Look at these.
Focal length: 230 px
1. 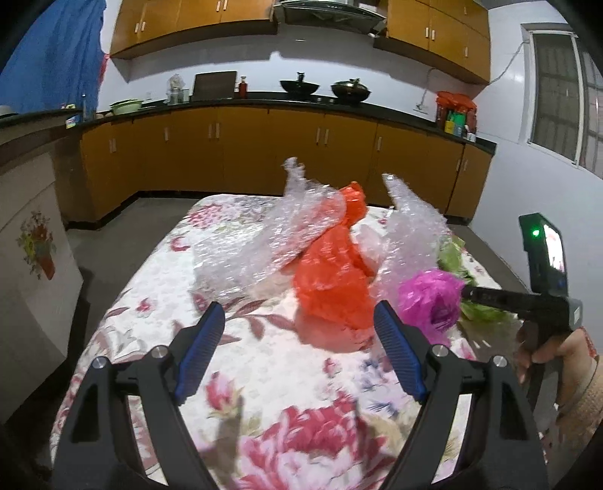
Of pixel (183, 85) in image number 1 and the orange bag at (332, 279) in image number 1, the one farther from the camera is pixel (183, 85) in image number 1.
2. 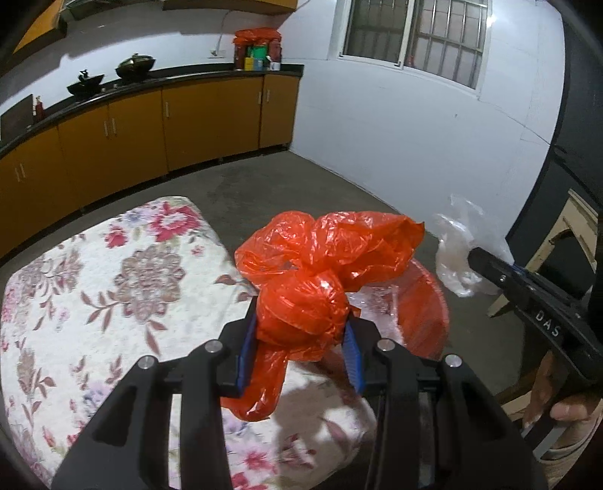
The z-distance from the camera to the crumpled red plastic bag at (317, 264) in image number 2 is eleven centimetres.
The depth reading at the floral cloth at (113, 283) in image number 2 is twenty-eight centimetres.
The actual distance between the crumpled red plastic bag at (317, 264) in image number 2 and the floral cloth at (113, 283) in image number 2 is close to thirty-five centimetres.
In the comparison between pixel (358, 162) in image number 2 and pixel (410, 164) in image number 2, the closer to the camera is pixel (410, 164) in image number 2.
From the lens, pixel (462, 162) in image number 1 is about one hundred forty-six centimetres away.
